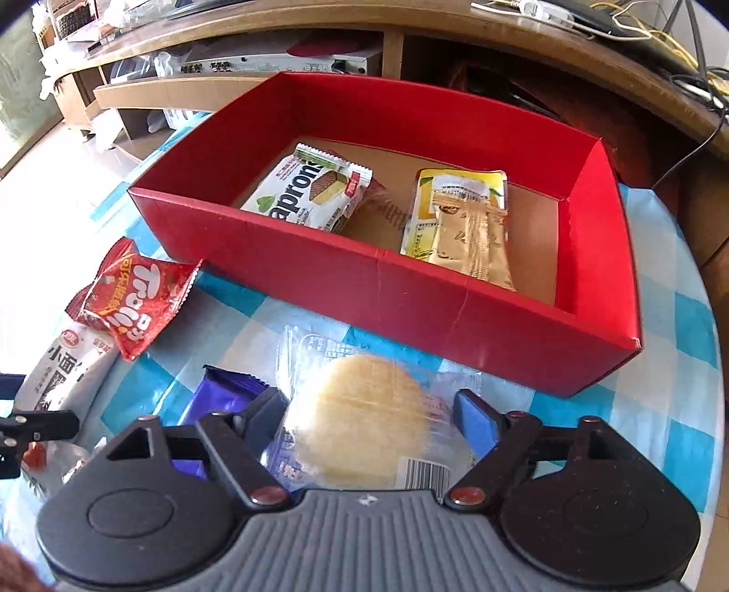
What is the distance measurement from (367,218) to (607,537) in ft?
0.729

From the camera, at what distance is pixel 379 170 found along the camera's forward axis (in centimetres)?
26.1

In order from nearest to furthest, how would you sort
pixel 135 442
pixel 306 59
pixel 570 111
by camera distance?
pixel 135 442 → pixel 570 111 → pixel 306 59

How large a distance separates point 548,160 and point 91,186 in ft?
3.930

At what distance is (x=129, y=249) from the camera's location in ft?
0.629

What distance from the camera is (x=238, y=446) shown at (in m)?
0.073

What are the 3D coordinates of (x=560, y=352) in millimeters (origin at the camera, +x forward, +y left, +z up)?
(130, -83, -16)

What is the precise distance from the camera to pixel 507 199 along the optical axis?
0.761 ft

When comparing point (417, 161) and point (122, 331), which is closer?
point (122, 331)

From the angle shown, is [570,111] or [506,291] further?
[570,111]

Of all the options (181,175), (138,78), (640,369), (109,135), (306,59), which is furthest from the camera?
(109,135)

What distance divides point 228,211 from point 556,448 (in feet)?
0.520

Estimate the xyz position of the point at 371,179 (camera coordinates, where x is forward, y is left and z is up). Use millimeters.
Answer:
(216, -2, 93)

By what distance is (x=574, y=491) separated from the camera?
0.051 meters

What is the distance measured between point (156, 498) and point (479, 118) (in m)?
0.287

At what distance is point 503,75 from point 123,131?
86.2 cm

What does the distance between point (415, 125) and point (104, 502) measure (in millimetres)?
297

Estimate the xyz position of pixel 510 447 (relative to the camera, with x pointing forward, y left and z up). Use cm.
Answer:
(7.3, -3.5, -3.2)

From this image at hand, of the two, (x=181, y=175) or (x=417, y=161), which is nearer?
(x=181, y=175)

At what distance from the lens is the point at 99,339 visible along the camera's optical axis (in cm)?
17.6

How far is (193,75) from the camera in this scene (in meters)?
0.320

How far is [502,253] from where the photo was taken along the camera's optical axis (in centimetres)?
18.0

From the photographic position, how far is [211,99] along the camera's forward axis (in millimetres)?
331
